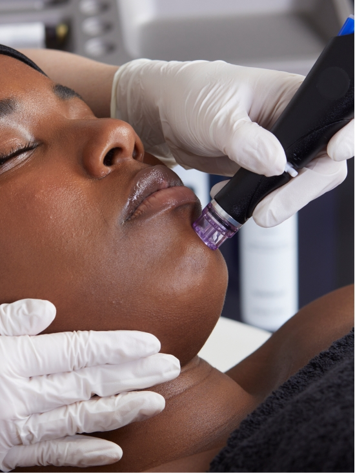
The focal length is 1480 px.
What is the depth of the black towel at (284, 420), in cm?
67.1
